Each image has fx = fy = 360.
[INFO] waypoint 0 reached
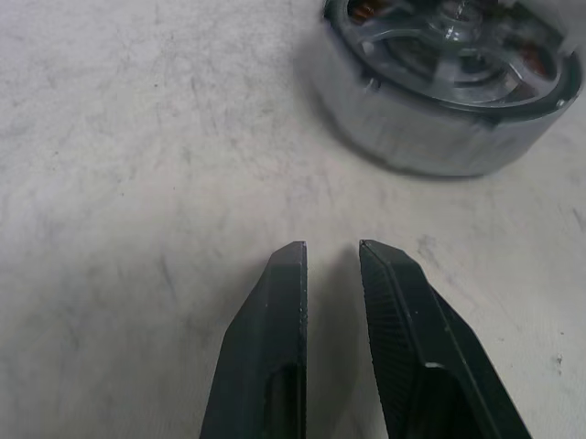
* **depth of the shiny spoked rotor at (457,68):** 12 cm
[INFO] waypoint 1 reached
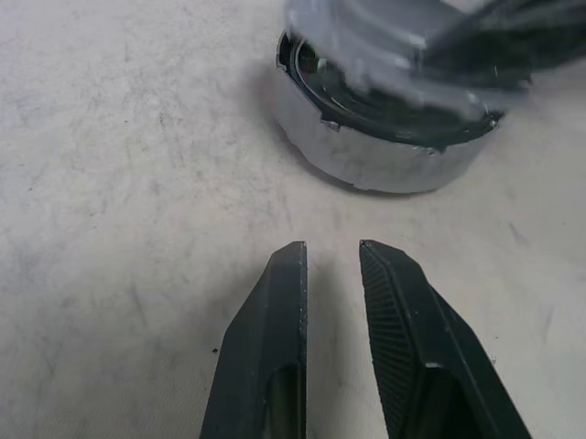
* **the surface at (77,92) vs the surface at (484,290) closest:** the surface at (484,290)
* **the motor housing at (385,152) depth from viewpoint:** 11 cm
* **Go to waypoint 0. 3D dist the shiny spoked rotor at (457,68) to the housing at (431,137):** 3 cm
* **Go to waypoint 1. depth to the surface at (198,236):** 11 cm
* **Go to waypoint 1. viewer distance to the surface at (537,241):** 13 cm
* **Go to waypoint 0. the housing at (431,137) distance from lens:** 10 cm
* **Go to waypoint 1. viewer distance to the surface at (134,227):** 11 cm
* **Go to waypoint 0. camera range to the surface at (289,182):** 11 cm
